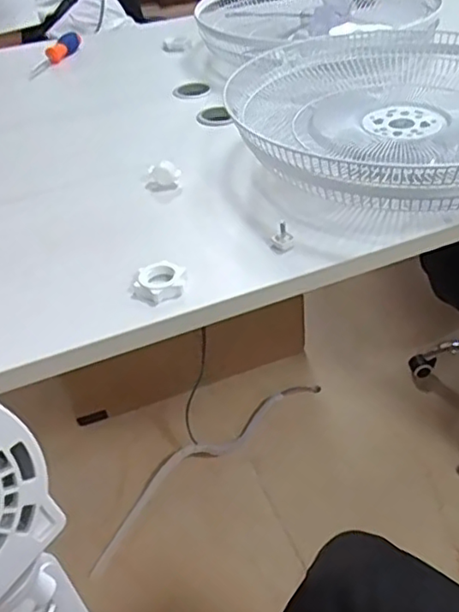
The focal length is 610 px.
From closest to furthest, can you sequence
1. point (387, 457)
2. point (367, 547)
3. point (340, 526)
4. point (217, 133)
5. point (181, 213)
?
point (367, 547)
point (181, 213)
point (217, 133)
point (340, 526)
point (387, 457)

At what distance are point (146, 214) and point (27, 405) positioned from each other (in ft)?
2.935

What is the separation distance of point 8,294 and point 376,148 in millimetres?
476

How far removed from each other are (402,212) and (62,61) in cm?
87.3

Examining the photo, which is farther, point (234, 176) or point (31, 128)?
point (31, 128)

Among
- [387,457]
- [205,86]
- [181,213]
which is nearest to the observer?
[181,213]

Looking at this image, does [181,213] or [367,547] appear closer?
[367,547]

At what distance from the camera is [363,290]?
172.3 centimetres

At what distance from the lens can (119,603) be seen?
1157mm

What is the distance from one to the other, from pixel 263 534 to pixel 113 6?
151.9cm

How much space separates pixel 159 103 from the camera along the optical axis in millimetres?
1094

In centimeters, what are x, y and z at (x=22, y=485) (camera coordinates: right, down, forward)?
(-10.0, 8.8, 30.3)

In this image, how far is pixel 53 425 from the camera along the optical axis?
5.062ft

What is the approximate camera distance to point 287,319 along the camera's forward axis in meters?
1.669

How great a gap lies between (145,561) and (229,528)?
17.7 centimetres

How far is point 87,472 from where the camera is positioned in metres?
1.466

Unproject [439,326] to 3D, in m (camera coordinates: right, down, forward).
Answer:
(0.582, 0.057, 1.649)

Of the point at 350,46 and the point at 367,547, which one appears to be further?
the point at 350,46

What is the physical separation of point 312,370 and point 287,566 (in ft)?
1.863

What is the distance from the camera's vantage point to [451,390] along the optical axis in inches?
60.12

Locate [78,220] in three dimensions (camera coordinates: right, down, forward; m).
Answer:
(-0.190, -0.107, 0.804)

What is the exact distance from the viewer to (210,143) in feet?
3.029

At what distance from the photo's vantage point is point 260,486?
135.8cm
